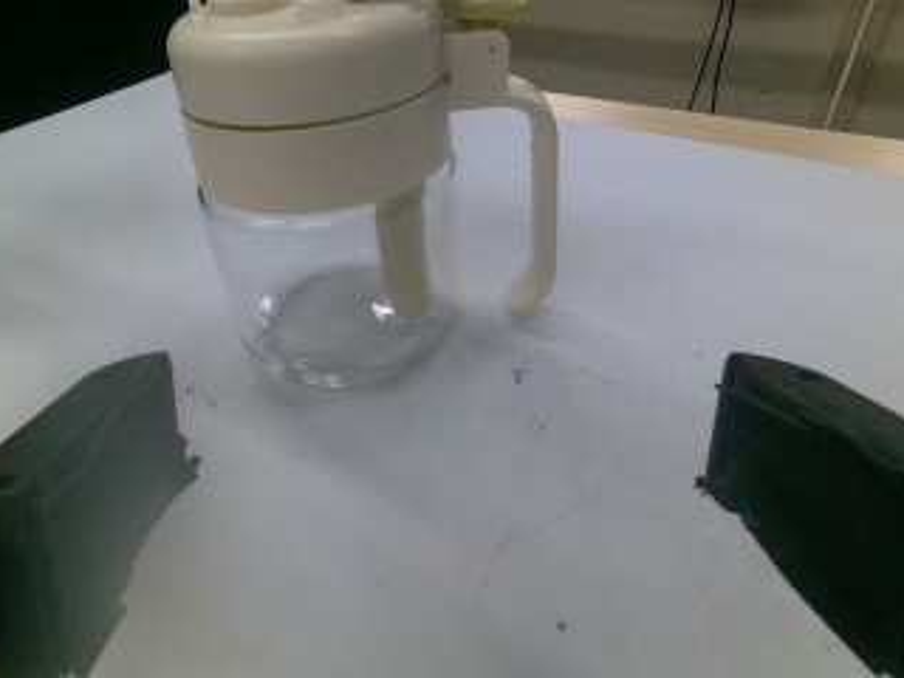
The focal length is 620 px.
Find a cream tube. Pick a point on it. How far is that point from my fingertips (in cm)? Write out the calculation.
Where the fingertips would meet: pixel (434, 374), depth ≈ 11.2 cm
Cream tube: pixel (405, 255), depth ≈ 18.8 cm
Ahead = object depth - fingertip depth = 18.8 - 11.2 = 7.6 cm
Right of the fingertips ≈ -0.3 cm
Down from the fingertips ≈ -3.2 cm
Total distance = √(ahead² + right² + down²) = √(7.6² + (-0.3)² + (-3.2)²) = 8.3 cm
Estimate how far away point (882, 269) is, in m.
0.24
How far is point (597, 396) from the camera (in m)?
0.20
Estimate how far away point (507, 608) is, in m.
0.15
